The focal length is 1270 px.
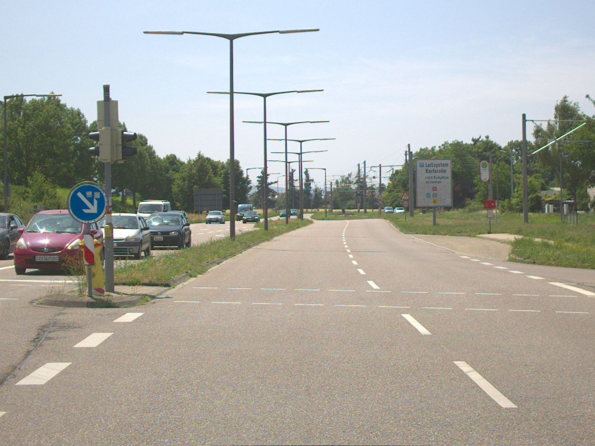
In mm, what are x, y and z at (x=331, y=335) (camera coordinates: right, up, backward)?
(404, -1347, -15340)

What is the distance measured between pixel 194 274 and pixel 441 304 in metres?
8.89

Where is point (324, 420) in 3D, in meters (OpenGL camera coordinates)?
(0.20, -1.43, -9.27)

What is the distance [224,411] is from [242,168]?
145ft

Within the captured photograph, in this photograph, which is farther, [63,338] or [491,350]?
[63,338]

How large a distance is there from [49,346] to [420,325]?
523 centimetres

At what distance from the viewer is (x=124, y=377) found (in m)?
11.5

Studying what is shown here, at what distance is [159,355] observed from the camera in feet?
43.4

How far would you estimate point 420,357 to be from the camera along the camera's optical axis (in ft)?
42.4

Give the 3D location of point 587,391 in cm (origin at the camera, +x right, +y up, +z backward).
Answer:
(245, -142, -1077)

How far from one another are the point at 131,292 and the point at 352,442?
12849 millimetres

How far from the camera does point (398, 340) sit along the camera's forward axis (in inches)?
579

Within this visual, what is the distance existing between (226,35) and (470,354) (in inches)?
1635

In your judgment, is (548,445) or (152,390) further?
(152,390)

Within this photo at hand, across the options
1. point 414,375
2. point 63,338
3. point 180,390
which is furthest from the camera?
point 63,338

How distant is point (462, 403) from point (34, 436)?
339cm

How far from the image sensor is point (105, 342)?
1436cm

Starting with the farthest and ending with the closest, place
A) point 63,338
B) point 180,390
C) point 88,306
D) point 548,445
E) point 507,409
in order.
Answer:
point 88,306 > point 63,338 > point 180,390 > point 507,409 > point 548,445

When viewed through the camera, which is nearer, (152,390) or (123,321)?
(152,390)

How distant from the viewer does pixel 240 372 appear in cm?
1180

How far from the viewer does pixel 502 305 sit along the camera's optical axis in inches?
811

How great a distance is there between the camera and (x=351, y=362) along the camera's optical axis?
41.4ft

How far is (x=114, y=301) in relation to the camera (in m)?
20.0
